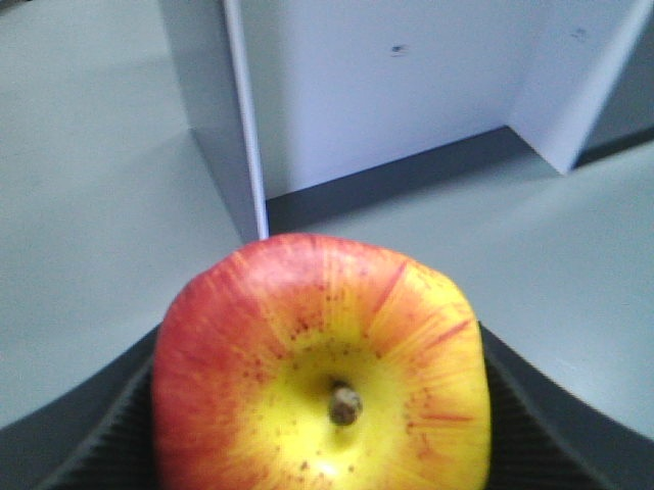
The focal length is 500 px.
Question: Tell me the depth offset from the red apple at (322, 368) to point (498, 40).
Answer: approximately 151.7 cm

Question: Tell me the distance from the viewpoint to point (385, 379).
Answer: approximately 8.8 cm

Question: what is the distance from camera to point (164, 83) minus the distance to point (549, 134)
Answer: approximately 29.9 cm

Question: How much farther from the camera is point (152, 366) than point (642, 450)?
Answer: approximately 2.1 cm

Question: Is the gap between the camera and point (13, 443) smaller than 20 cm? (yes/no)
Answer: yes

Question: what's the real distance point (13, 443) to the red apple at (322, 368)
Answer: approximately 4.6 cm

